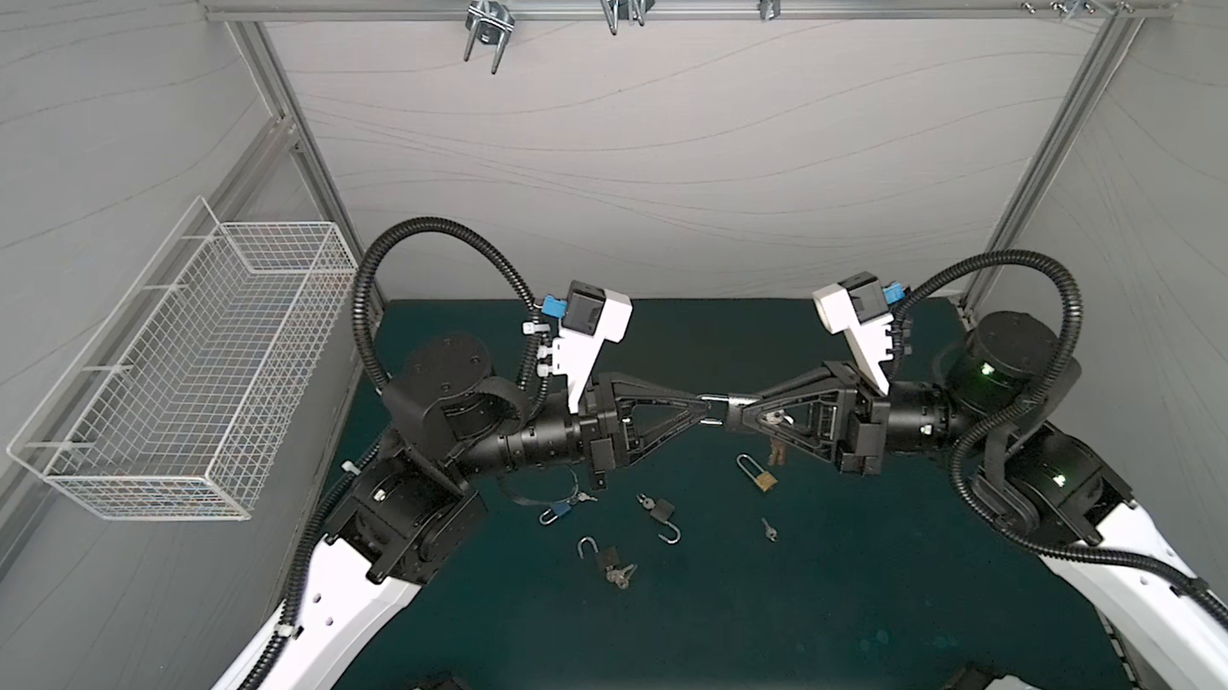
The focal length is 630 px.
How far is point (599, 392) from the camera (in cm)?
47.4
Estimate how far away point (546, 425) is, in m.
0.474
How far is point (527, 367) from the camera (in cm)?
45.0
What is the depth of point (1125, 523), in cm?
44.4
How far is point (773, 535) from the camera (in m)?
0.928
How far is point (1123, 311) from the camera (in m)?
0.876
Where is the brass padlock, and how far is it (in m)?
(764, 480), 0.978 m
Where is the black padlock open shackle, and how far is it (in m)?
(664, 509), 0.950 m
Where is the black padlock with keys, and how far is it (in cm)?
(621, 574), 88.5 cm
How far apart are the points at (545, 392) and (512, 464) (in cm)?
6.0
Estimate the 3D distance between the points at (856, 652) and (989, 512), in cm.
46.8
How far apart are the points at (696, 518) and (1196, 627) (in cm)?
61.2
